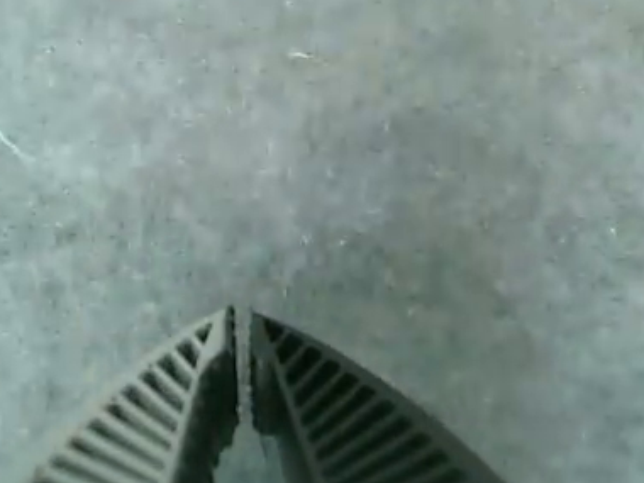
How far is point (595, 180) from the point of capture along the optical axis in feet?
0.57

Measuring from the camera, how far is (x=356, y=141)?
16.8 centimetres

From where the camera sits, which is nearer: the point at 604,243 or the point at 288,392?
the point at 288,392

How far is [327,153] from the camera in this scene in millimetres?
166

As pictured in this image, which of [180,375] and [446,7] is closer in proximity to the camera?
[180,375]

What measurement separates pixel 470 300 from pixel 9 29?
0.377 feet

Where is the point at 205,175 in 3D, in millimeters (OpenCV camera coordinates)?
(-25, -14, 162)

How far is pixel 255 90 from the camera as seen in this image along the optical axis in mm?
167

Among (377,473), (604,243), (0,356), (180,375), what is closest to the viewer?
(377,473)

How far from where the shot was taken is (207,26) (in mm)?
169

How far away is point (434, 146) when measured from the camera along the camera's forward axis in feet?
0.56

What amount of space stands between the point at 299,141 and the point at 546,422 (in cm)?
7.8

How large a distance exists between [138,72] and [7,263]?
4.9 centimetres

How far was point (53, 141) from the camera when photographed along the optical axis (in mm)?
159

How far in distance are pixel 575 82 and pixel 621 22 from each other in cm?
2.0

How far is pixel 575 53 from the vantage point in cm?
18.0

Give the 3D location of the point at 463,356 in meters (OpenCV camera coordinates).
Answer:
(0.029, 0.024, 0.160)

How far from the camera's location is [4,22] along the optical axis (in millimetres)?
163

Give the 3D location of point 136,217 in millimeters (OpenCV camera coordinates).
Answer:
(-39, -5, 158)

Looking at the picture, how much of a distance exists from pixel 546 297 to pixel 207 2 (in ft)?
0.32

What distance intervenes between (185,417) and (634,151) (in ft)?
0.40

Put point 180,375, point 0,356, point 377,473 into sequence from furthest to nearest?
point 0,356
point 180,375
point 377,473
